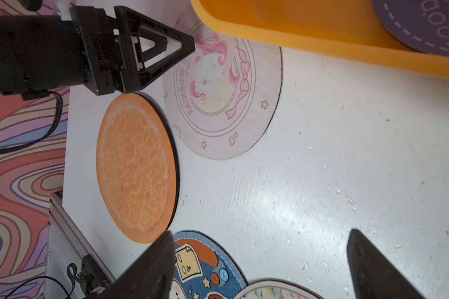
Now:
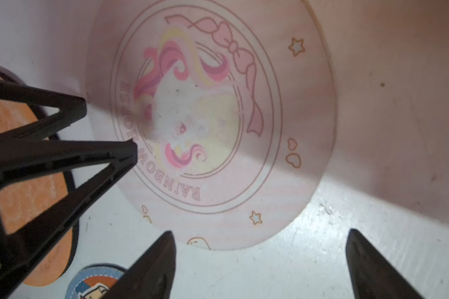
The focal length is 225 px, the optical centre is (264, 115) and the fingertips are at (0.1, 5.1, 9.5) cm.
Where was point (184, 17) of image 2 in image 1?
[237, 41]
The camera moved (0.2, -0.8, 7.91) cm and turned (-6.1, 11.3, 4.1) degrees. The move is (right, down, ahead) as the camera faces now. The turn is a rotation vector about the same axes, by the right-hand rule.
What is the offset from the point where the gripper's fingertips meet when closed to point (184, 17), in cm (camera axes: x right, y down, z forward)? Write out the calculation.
In image 1: (237, 41)
Lens distortion: small
Corrected for the turn = (237, 41) rotated by (6.1, -11.3, -4.1) degrees = (181, 13)
Disparity in y = 13 - 17 = -4 px, too small to triangulate
Depth ≈ 13.8 cm
Right of the camera ≈ -4.9 cm
Down from the camera ≈ -5.6 cm
Offset = (right, down, depth) - fingertips = (-4.9, -5.6, 13.8) - (0.1, 5.1, 9.5) = (-5.0, -10.7, 4.3) cm
Would the fingertips close on that exact spot? no
